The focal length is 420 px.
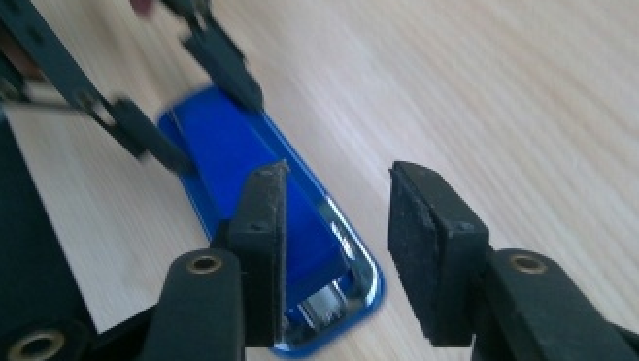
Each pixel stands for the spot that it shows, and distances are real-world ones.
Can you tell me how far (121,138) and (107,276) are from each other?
0.07m

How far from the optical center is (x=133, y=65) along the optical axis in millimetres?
229

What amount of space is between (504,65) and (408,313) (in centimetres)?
13.5

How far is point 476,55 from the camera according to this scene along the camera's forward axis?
222 millimetres

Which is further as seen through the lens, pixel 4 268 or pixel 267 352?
pixel 4 268

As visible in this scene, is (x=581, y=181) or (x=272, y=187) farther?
(x=581, y=181)

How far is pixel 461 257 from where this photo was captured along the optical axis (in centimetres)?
7.4

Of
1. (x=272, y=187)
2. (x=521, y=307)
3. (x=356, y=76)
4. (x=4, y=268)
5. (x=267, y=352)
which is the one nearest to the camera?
(x=521, y=307)

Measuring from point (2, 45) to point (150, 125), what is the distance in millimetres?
51

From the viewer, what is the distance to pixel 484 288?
0.239ft

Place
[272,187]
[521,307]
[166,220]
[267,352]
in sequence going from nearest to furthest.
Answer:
[521,307] → [272,187] → [267,352] → [166,220]

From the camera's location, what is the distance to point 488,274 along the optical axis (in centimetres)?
7.2

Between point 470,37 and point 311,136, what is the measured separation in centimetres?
10.2

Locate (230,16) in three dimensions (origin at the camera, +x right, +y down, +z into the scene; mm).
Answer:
(-51, -93, 237)

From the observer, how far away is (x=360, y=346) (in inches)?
6.97

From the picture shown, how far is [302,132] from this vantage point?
0.691 feet

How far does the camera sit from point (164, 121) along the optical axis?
0.20m

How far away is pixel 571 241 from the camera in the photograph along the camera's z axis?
0.616 feet

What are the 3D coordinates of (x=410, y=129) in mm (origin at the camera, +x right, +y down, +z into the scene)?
(45, -25, 209)

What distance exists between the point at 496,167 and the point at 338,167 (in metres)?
0.07

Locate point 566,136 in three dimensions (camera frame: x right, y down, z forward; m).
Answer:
(0.118, -0.021, 0.204)

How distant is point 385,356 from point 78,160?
0.17 m
